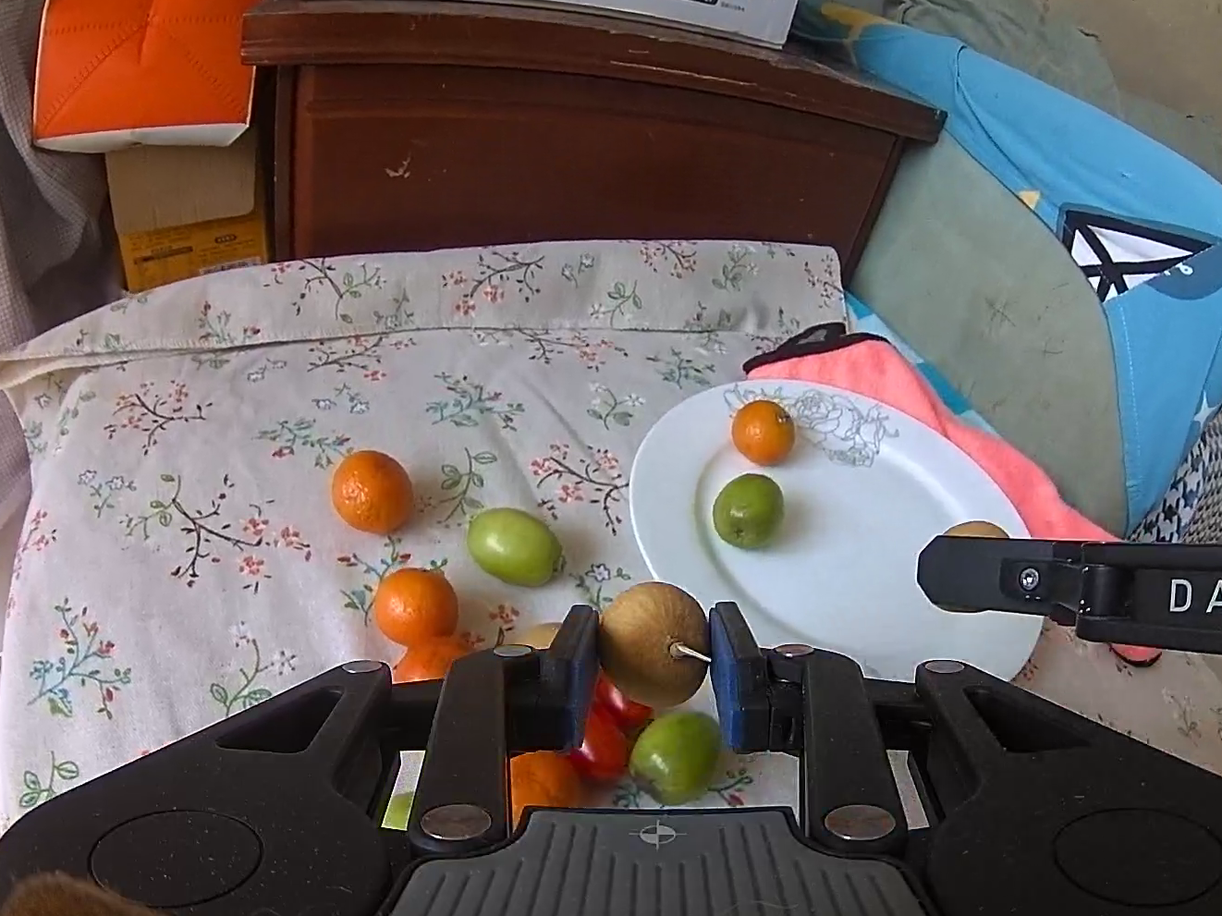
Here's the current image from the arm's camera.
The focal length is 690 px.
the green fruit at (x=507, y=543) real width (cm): 3.7
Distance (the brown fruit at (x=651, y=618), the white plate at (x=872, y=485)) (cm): 23.3
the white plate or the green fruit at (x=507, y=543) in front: green fruit
